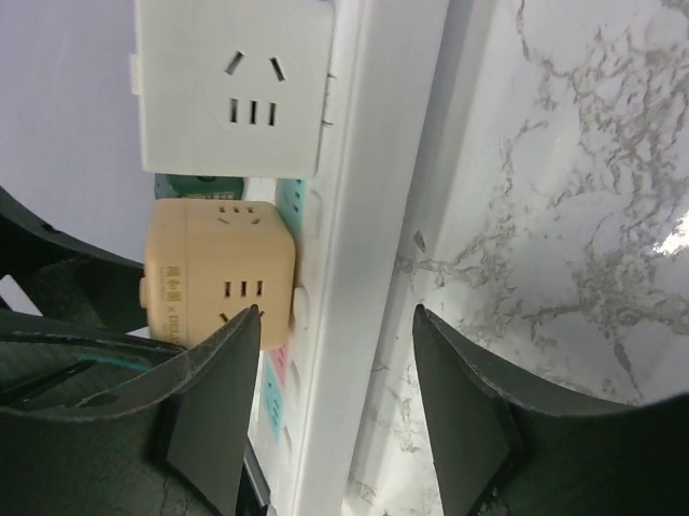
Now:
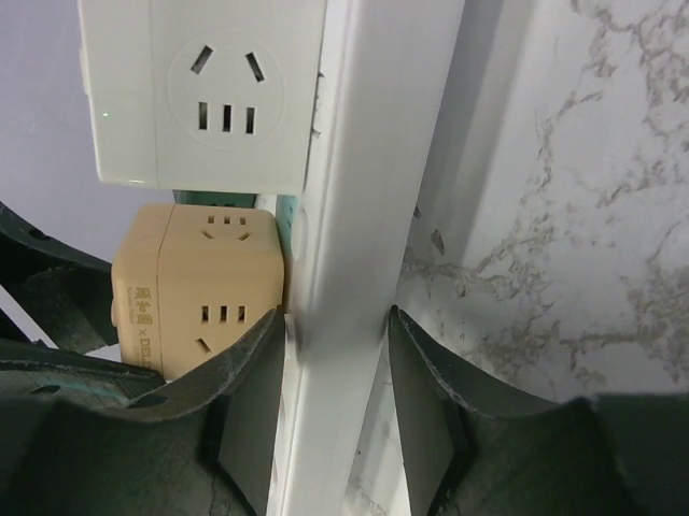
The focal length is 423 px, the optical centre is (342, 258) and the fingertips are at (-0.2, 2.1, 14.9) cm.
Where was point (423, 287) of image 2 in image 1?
[407, 281]
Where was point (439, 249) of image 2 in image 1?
[421, 248]
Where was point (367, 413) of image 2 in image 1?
[366, 400]
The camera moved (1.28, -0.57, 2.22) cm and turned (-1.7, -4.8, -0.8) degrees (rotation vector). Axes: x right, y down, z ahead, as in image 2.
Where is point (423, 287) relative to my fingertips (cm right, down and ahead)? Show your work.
Match in image 1: (407, 281)
Lens distortion: small
Without the rotation = (407, 281) rotated by (1.7, 4.8, 0.8) degrees = (443, 270)
Disparity in x = 443 - 423 = 20 px
Pixels from centre = 443 - 342 = 101 px
Depth = (focal length · move right - pixels from centre · move ahead) / disparity = (423 · 1.28 - 101 · 2.22) / 20 = (541.44 - 224.22) / 20 = 317.22 / 20 = 15.9 cm
Right of the camera = (x - centre x) · depth / focal length = (423 - 342) · 15.9 / 423 = 3.0 cm
Down from the camera = (y - centre y) · depth / focal length = (287 - 258) · 15.9 / 423 = 1.1 cm
From the fingertips = (right, down, depth) - fingertips = (3.0, 1.1, 15.9) - (-0.2, 2.1, 14.9) = (3.2, -1.0, 1.0) cm
If I closed now, would that point be between the fingertips? maybe
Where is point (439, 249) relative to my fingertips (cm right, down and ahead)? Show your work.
Match in image 1: (421, 248)
Lens distortion: small
Without the rotation = (421, 248) rotated by (1.7, 4.8, 0.8) degrees = (459, 236)
Disparity in x = 459 - 439 = 20 px
Pixels from centre = 459 - 342 = 117 px
Depth = (focal length · move right - pixels from centre · move ahead) / disparity = (423 · 1.28 - 117 · 2.22) / 20 = (541.44 - 259.74) / 20 = 281.7 / 20 = 14.1 cm
Right of the camera = (x - centre x) · depth / focal length = (439 - 342) · 14.1 / 423 = 3.2 cm
Down from the camera = (y - centre y) · depth / focal length = (249 - 258) · 14.1 / 423 = -0.3 cm
From the fingertips = (right, down, depth) - fingertips = (3.2, -0.3, 14.1) - (-0.2, 2.1, 14.9) = (3.4, -2.4, -0.8) cm
If I closed now, would that point be between the fingertips? no
